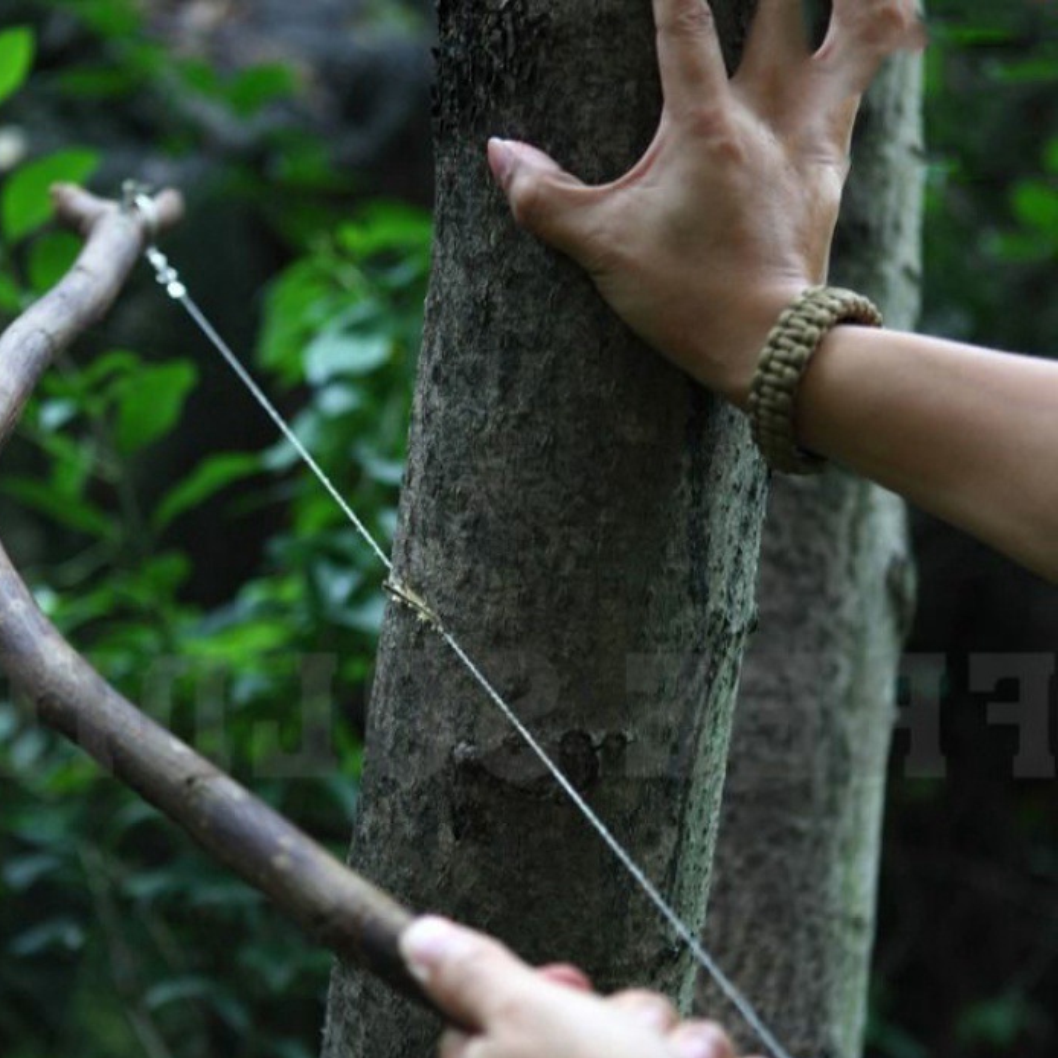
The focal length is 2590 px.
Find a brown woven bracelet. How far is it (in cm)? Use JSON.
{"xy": [793, 368], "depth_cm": 93.2}
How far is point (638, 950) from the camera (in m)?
1.004
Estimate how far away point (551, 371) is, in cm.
97.1
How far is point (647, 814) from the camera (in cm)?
100.1
